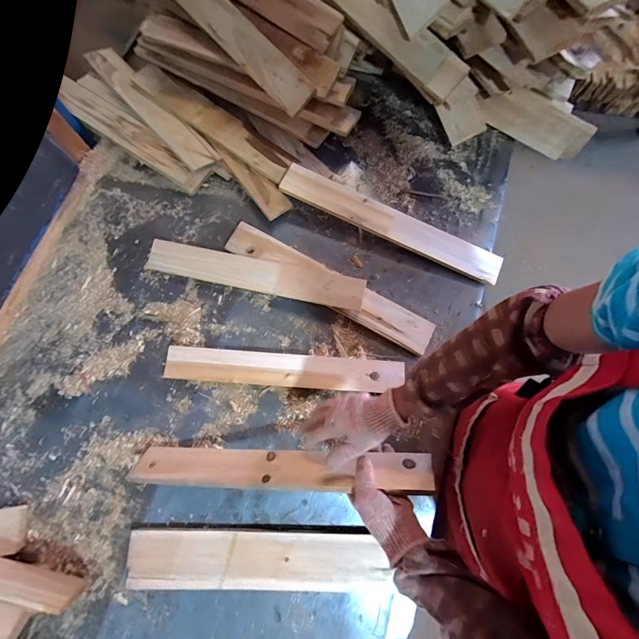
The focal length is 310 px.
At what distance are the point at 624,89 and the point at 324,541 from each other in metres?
1.85

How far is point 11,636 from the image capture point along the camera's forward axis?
0.47 metres

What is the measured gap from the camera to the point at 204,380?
638 mm

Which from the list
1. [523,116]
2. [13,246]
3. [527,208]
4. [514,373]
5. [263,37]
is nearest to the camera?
[514,373]

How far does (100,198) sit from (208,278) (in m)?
0.34

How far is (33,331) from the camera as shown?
2.174 feet

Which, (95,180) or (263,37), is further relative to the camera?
(95,180)

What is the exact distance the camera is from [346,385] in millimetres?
634

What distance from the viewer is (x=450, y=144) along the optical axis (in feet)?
2.52

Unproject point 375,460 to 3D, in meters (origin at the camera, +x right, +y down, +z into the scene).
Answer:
(0.094, 0.234, 0.524)

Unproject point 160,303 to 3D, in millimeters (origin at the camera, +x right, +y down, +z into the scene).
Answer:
(-348, -34, 689)

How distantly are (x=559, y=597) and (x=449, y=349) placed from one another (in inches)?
10.17

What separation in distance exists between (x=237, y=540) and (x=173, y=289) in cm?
51.4

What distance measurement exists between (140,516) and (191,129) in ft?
2.73

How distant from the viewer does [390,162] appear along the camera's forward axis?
78.3 centimetres

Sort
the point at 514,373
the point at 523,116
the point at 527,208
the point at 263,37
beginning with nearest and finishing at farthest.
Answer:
the point at 514,373, the point at 263,37, the point at 523,116, the point at 527,208

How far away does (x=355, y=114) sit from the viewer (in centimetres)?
72.6

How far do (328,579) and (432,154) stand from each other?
0.94 meters

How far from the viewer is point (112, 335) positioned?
66.8 cm

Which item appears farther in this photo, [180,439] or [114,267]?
[114,267]

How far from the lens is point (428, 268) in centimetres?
70.6

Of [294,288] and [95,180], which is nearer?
[294,288]

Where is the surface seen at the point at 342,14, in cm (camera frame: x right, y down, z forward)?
(4.7, -62.2, 64.1)
